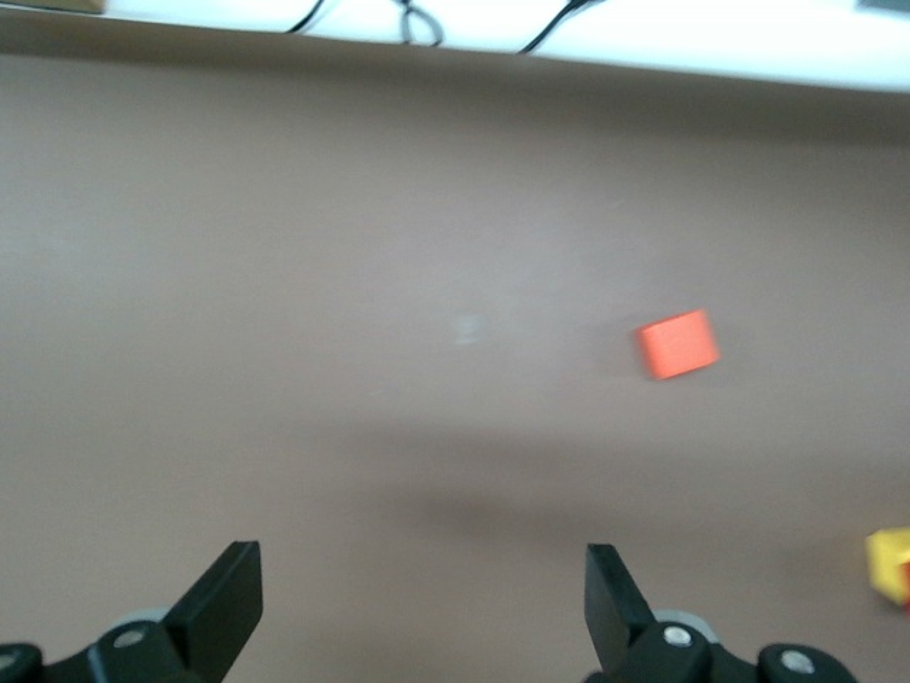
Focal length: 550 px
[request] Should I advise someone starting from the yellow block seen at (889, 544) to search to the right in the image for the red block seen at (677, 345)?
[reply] no
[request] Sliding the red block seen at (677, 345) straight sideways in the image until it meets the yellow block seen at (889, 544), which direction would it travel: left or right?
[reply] right
